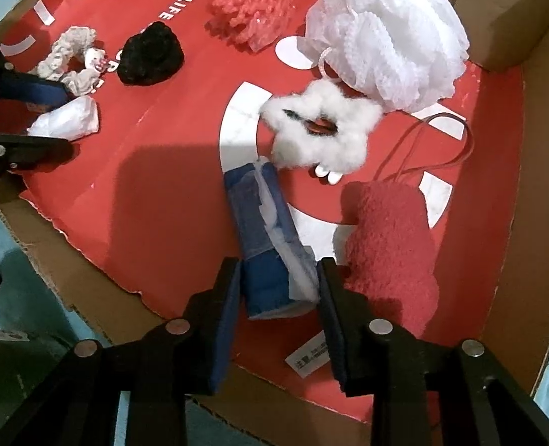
(1) Find a red fuzzy pouch and give the pixel.
Solution: (389, 249)
(2) Point to the blue tissue pack, then give the depth in cm.
Solution: (263, 230), 12.7 cm
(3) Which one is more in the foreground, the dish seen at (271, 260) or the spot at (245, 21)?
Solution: Not in frame.
(4) What is the depth value of the spot at (517, 48)?
Solution: Approx. 14.3 cm.
